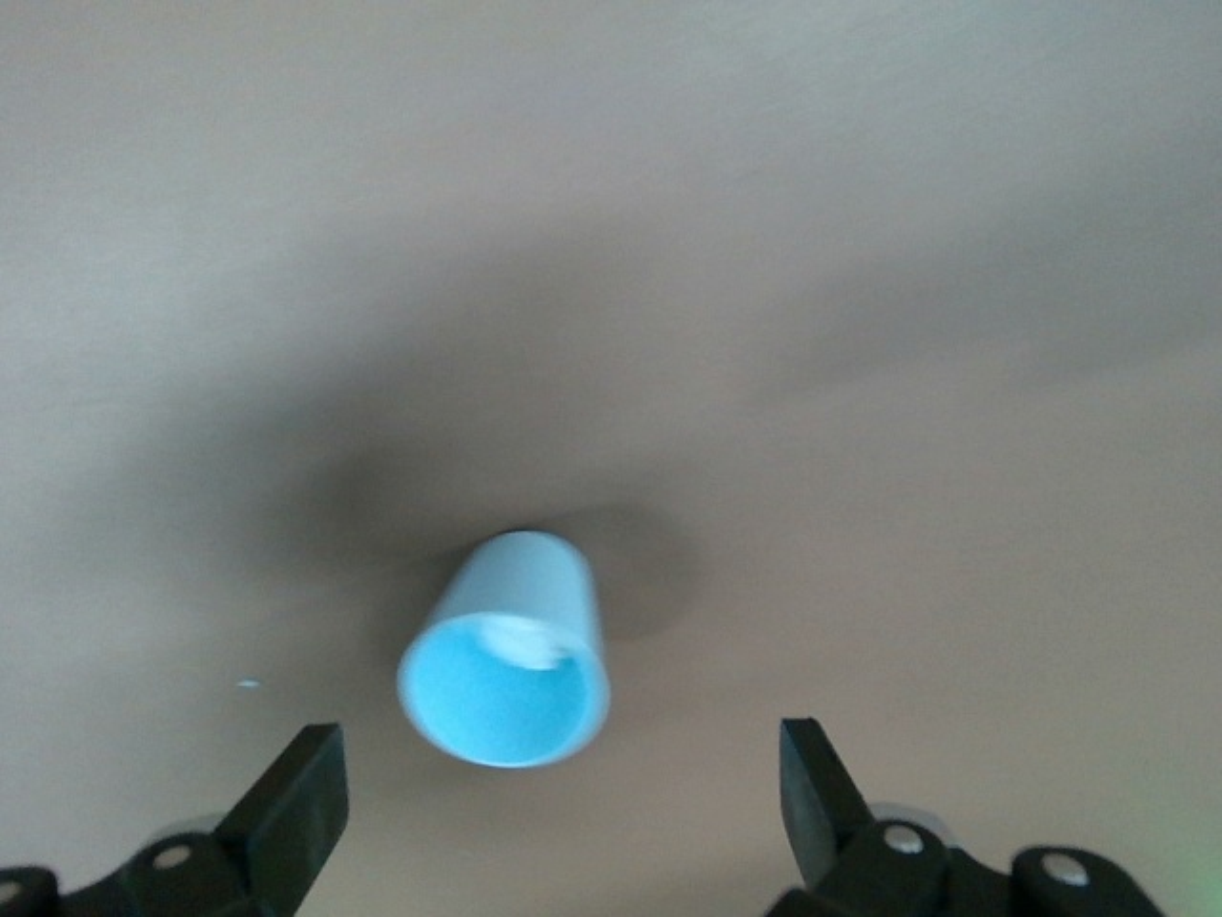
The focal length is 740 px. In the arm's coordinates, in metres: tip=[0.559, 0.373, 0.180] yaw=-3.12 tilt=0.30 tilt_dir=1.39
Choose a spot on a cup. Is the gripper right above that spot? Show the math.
Cup: at (506, 656)
Where the gripper would land: (611, 435)
Offset right in the image ≈ -0.043 m
Offset up in the image ≈ -0.081 m
Image right, in the arm's axes = (cos(yaw), sin(yaw)) = (cos(-3.12), sin(-3.12)) = (-1.000, -0.022)
Image up, in the arm's axes = (-sin(yaw), cos(yaw)) = (0.022, -1.000)
Move = offset right × image right + offset up × image up = -0.043 × (-1.000, -0.022) + (-0.081) × (0.022, -1.000) = (0.041, 0.082) m
Target = tip + move = (0.559, 0.373) + (0.041, 0.082) = (0.600, 0.455) m
Length of the move = √(0.041² + 0.082²) = 0.092 m
Lined up (within 0.02 m)? 0.092 ≥ 0.02, so no
